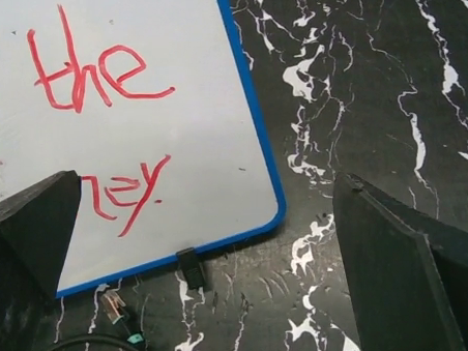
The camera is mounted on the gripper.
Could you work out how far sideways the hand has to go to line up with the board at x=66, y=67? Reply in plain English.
Measured left/right from the fingertips, the board at x=66, y=67 sits 7.8 cm left.
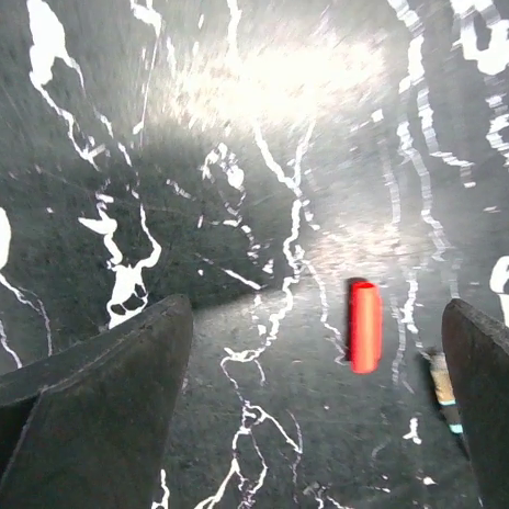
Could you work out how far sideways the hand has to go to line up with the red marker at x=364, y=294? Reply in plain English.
Measured left/right from the fingertips, the red marker at x=364, y=294 sits 2.2 cm right.
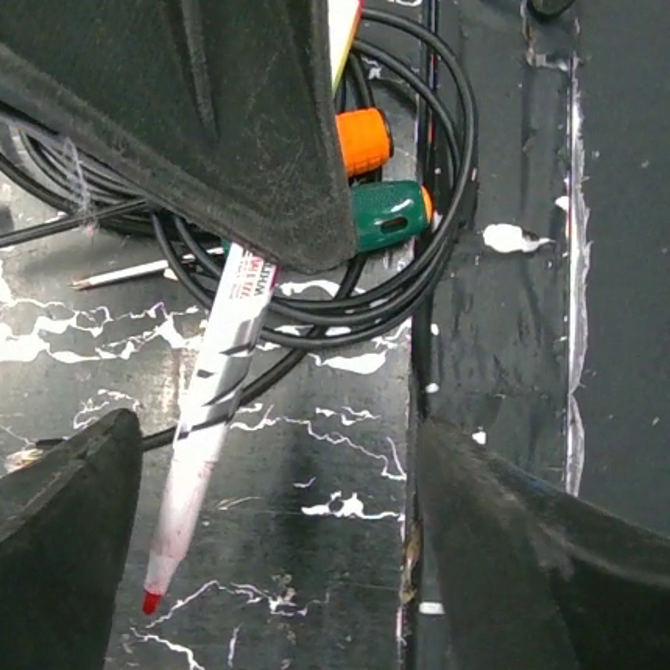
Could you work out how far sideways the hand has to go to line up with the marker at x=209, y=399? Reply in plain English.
Measured left/right from the fingertips, the marker at x=209, y=399 sits 1.2 cm left.
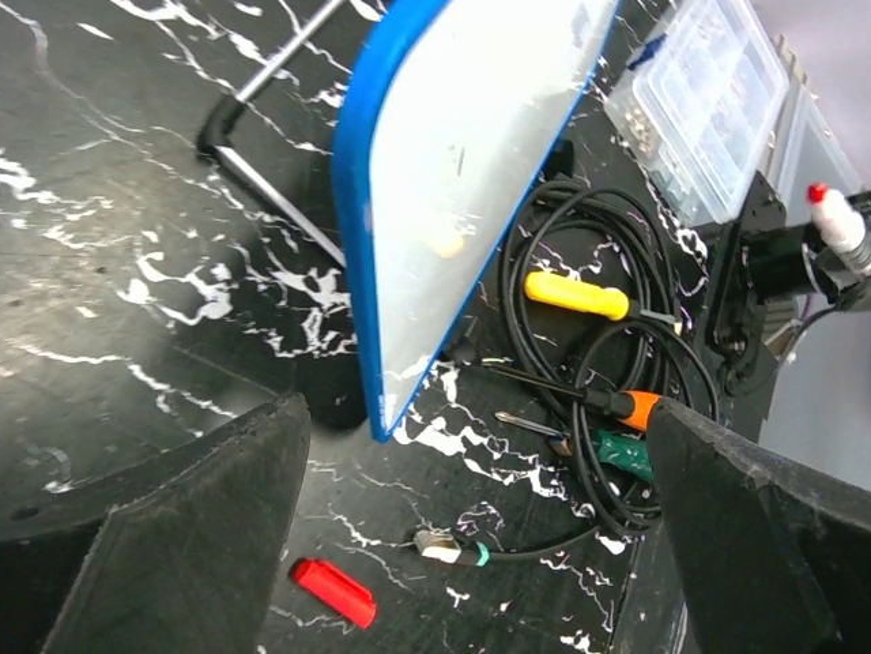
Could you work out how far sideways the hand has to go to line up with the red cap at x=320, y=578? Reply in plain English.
Measured left/right from the fingertips, the red cap at x=320, y=578 sits 7.1 cm left.
